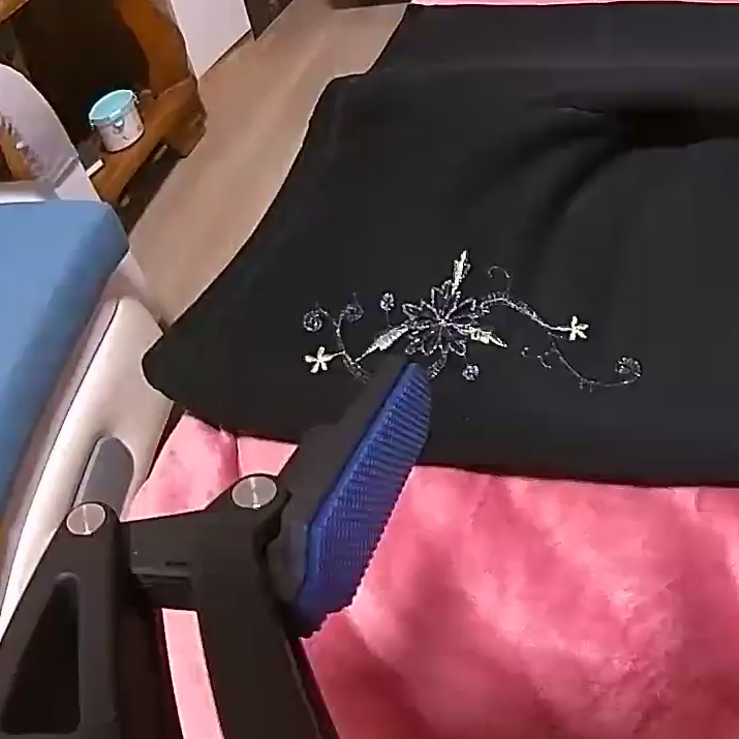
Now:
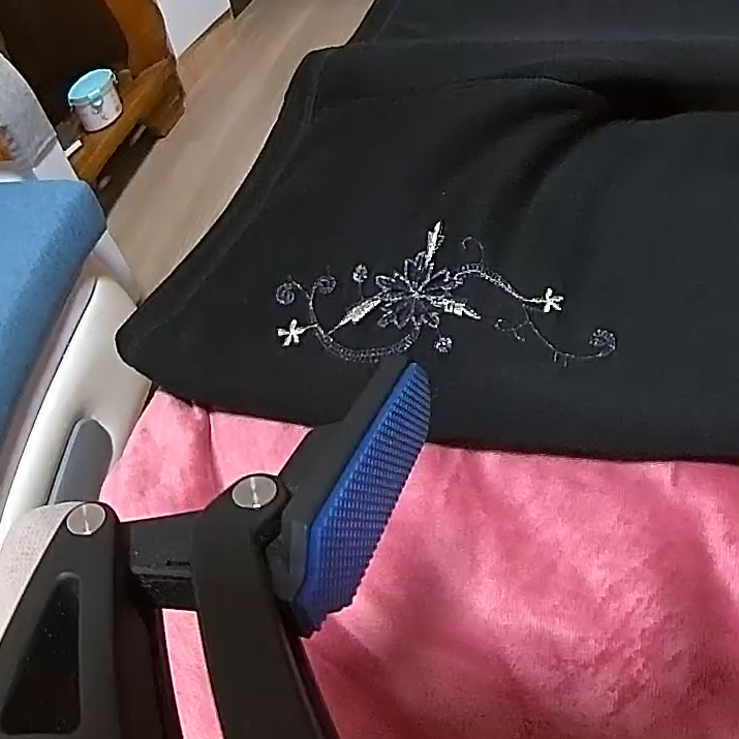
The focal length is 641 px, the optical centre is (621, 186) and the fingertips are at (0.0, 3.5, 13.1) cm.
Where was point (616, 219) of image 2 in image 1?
[640, 247]
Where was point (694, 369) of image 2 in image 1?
[717, 395]
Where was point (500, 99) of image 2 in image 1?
[522, 127]
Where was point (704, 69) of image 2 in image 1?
[726, 95]
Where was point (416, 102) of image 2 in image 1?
[438, 130]
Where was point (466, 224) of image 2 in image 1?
[492, 253]
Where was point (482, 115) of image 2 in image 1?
[504, 142]
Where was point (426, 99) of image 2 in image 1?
[448, 127]
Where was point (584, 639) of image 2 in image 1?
[609, 660]
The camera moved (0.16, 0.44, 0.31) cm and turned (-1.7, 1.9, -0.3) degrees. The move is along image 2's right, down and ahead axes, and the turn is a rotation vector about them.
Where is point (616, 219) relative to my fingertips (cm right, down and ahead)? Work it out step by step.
In image 1: (640, 247)
Lens distortion: small
With the camera's turn undone = (640, 247) rotated by (1.7, -1.9, 0.3) degrees = (618, 228)
Disparity in y = 228 − 219 = 9 px, too small to triangulate
Depth ≈ 31.4 cm
Right of the camera = (x − centre x) × depth ÷ focal length = (616 − 621) × 31.4 ÷ 641 = -0.2 cm
Down from the camera = (y − centre y) × depth ÷ focal length = (219 − 186) × 31.4 ÷ 641 = 1.6 cm
From the fingertips = (right, down, depth) − fingertips = (-0.2, 1.6, 31.4) − (0.0, 3.5, 13.1) = (-0.2, -1.9, 18.3) cm
Between the fingers? no
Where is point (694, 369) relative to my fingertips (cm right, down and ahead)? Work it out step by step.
In image 1: (717, 395)
Lens distortion: small
With the camera's turn undone = (717, 395) rotated by (1.7, -1.9, 0.3) degrees = (694, 374)
Disparity in y = 374 − 369 = 5 px, too small to triangulate
Depth ≈ 25.6 cm
Right of the camera ≈ 3.0 cm
Down from the camera ≈ 7.6 cm
From the fingertips = (right, down, depth) − fingertips = (3.0, 7.6, 25.6) − (0.0, 3.5, 13.1) = (3.0, 4.1, 12.5) cm
Between the fingers? no
